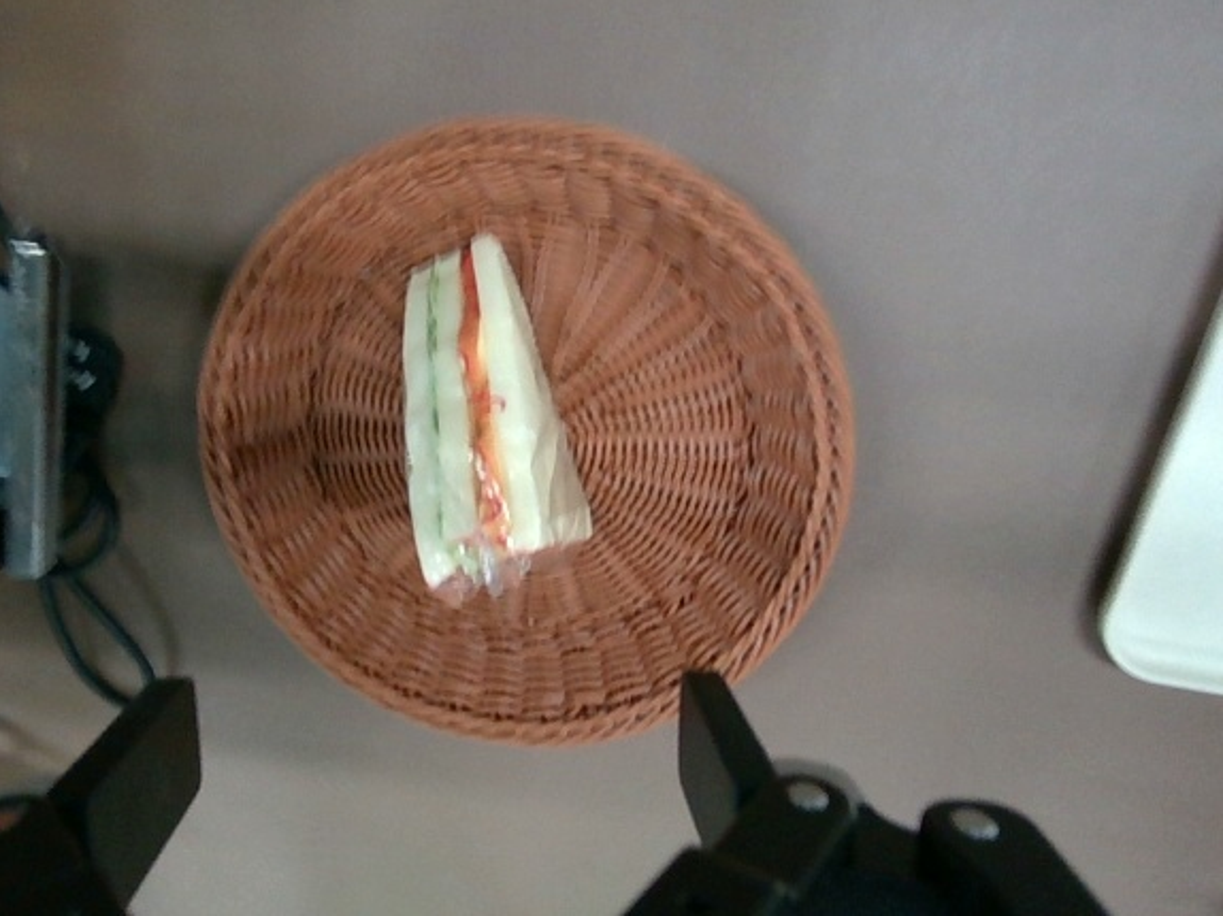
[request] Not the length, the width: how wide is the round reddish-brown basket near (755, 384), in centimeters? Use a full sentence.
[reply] The breadth of the round reddish-brown basket near (755, 384) is about 29.0 cm.
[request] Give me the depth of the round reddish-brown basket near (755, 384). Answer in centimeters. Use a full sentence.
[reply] The depth of the round reddish-brown basket near (755, 384) is 38.2 cm.
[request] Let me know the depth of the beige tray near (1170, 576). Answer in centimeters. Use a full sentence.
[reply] The camera sees the beige tray near (1170, 576) at a depth of 40.2 cm.
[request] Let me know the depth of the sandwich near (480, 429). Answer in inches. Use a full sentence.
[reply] The camera sees the sandwich near (480, 429) at a depth of 12.5 in.
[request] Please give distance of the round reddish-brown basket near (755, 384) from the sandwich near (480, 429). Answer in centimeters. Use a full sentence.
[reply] A straight line from the round reddish-brown basket near (755, 384) to the sandwich near (480, 429) would be 13.9 cm long.
